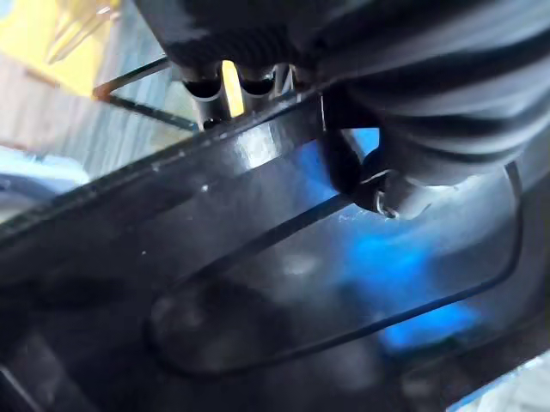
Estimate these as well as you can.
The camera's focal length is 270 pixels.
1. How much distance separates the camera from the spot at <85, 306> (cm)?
Maybe 13.5 centimeters.
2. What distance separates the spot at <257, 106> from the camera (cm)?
The spot at <257, 106> sits about 8.0 centimeters away.
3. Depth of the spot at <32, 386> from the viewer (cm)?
The camera is 12.0 centimeters from the spot at <32, 386>.
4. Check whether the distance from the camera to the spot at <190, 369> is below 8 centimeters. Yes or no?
no
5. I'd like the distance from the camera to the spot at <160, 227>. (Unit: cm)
It's about 10.4 centimeters away.
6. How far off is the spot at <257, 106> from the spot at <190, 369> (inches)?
Just about 6.4 inches.
